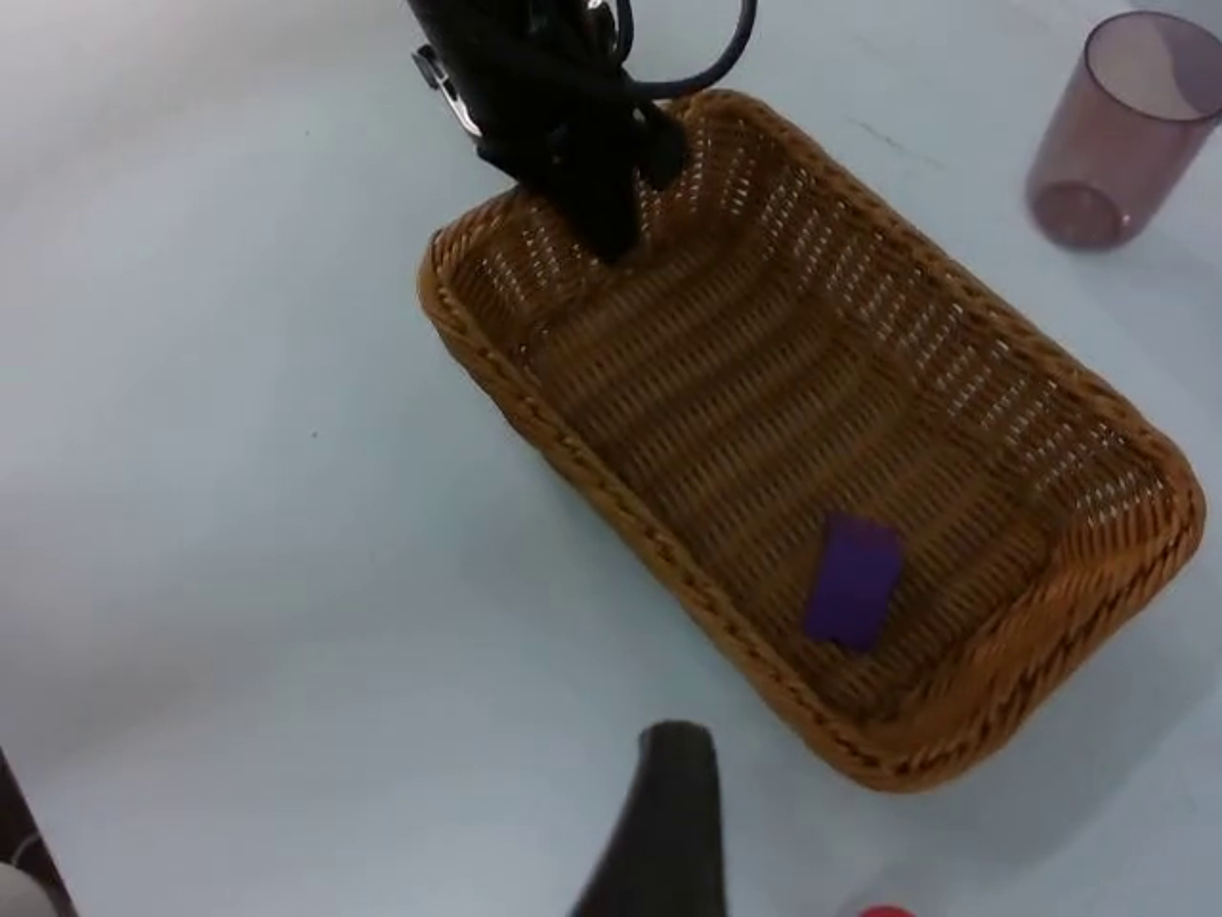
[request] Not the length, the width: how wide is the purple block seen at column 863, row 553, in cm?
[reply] Around 2.9 cm across.
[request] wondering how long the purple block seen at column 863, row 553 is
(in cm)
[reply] I'd say 5.5 cm.
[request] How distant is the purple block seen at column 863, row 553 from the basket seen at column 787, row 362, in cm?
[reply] About 11.9 cm, straight-line.
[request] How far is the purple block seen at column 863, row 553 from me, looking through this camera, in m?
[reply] Close to 0.465 m.
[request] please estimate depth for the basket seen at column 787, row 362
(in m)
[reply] About 0.545 m from the camera.
